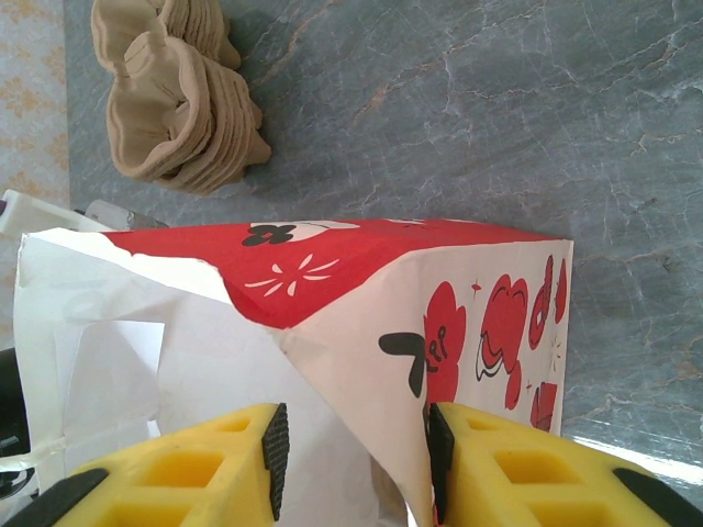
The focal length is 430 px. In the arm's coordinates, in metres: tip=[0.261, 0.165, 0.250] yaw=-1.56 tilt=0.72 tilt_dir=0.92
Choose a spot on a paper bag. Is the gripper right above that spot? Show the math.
Paper bag: at (391, 317)
Going straight down, the gripper lands at: (458, 361)
Gap right in the image ≈ 0.008 m (as if seen from straight overhead; perspective puts the point's pixel left of the landing spot)
Gap up in the image ≈ 0.024 m
Image right, in the arm's axes = (cos(yaw), sin(yaw)) = (cos(-1.56), sin(-1.56)) = (0.011, -1.000)
Image up, in the arm's axes = (-sin(yaw), cos(yaw)) = (1.000, 0.011)
Move = gap right * image right + gap up * image up = 0.008 * (0.011, -1.000) + 0.024 * (1.000, 0.011) = (0.024, -0.008) m
New position = tip + move = (0.261, 0.165) + (0.024, -0.008) = (0.285, 0.157) m
Distance to move = sqrt(0.024^2 + (-0.008)^2) = 0.025 m
Lined up (within 0.02 m)? 0.025 >= 0.02, so no
